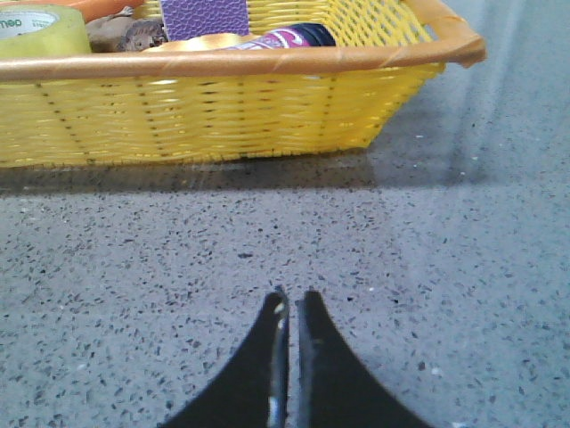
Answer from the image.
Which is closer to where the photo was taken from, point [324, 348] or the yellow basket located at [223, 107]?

Point [324, 348] is closer.

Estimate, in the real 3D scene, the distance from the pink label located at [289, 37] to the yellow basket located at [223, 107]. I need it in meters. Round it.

Around 0.07 m.

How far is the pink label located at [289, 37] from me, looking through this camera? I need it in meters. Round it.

That's 0.24 m.

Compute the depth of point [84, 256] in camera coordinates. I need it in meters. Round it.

Around 0.19 m.

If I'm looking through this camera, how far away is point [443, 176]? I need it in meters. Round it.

Maybe 0.24 m.

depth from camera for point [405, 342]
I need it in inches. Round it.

Its depth is about 6 in.

